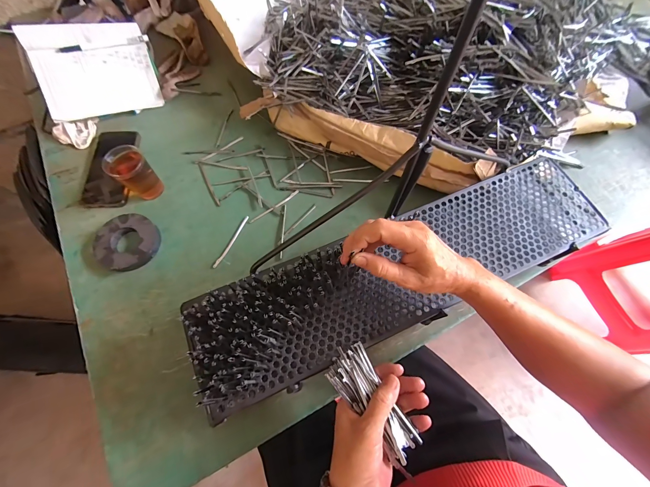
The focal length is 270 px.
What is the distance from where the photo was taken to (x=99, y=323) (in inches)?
16.35

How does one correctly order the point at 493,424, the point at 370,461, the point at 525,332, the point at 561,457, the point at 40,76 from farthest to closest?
the point at 561,457
the point at 40,76
the point at 493,424
the point at 525,332
the point at 370,461

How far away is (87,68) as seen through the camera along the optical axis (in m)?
0.544

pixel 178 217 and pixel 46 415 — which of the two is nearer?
pixel 178 217

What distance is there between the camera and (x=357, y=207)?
0.477m

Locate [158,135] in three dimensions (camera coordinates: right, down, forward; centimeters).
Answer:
(-33.3, -21.8, 55.0)

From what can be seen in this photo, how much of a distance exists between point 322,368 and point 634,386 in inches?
11.80

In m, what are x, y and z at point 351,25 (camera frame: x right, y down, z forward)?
(0.045, -0.373, 0.469)

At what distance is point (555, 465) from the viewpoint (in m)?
0.885

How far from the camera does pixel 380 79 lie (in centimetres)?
46.9

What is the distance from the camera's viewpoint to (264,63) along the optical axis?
0.515 metres

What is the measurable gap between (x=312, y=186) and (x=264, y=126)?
0.176 meters

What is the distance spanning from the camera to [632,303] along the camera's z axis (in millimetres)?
1120

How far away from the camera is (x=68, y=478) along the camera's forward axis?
87.9 centimetres

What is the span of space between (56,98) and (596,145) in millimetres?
1078

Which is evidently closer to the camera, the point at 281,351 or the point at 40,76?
the point at 281,351

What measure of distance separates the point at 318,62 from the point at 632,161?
64.9 centimetres

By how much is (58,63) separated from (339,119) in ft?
1.827

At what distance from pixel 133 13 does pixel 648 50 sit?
1237 millimetres

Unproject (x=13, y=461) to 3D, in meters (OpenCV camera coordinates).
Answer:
(-1.000, 0.701, 0.880)

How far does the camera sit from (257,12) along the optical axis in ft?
2.147

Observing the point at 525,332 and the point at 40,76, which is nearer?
the point at 525,332

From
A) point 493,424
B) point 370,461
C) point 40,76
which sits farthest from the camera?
point 40,76
